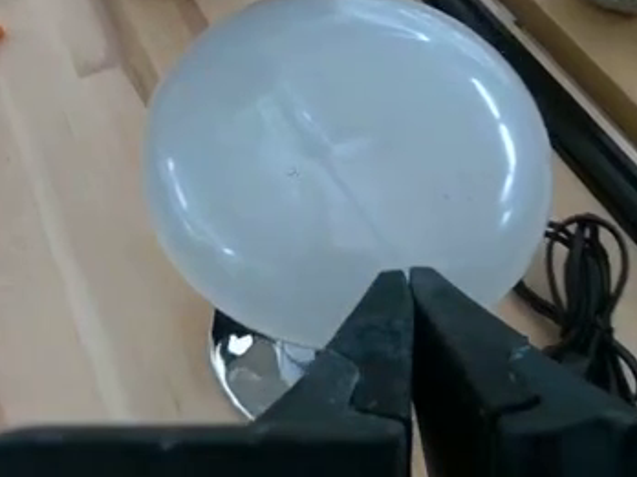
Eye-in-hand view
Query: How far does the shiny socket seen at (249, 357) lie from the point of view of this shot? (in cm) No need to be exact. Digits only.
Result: 28
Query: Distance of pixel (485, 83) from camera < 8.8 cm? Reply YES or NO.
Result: NO.
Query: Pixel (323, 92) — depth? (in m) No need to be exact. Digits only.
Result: 0.14
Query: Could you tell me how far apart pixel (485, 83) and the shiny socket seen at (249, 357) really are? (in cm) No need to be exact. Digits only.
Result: 18
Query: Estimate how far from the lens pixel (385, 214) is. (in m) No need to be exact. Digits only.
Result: 0.13
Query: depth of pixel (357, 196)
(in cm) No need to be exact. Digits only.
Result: 13
